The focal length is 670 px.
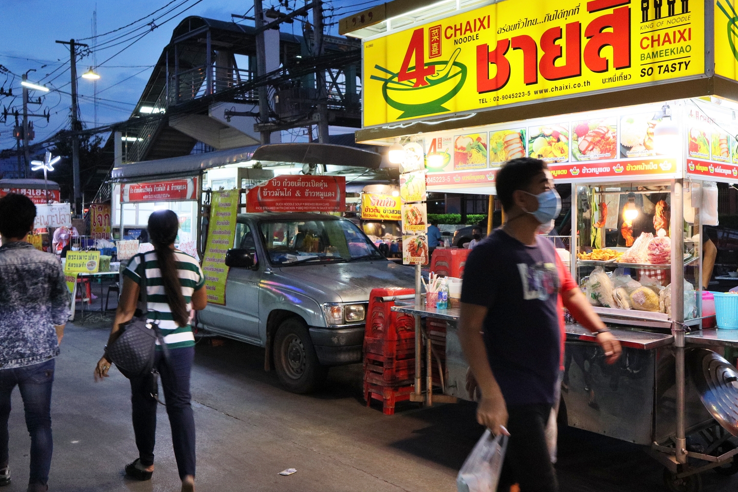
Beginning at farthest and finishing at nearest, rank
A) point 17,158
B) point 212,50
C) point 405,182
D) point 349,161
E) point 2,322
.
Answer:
point 17,158 > point 212,50 > point 349,161 > point 405,182 > point 2,322

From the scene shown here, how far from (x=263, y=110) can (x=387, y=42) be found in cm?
1232

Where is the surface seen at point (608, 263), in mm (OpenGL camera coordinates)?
(1961, -143, -5413)

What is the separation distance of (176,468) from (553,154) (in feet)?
12.6

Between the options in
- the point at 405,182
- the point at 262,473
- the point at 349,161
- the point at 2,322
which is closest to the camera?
the point at 2,322

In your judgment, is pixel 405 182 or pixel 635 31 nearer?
pixel 635 31

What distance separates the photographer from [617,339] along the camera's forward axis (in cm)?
436

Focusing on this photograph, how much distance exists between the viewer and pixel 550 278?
2.99 m

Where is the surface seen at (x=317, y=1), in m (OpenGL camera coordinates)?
(-1.26, 6.03, -16.53)

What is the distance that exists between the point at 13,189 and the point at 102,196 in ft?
8.51

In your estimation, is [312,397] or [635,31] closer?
[635,31]

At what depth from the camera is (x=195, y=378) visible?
7.96 meters

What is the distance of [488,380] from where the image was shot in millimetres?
2824

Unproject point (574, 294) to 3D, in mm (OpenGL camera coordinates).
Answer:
(1029, -241, -3322)

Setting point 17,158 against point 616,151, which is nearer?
point 616,151

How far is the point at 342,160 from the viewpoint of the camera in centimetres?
1052

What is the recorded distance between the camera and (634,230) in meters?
5.72

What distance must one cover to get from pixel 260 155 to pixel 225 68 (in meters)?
15.1

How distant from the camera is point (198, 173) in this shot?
40.7ft

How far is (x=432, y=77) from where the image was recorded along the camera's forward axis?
20.2 ft

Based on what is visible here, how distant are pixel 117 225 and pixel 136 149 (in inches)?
530

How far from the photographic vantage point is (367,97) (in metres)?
6.91

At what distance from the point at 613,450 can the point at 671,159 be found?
240 cm
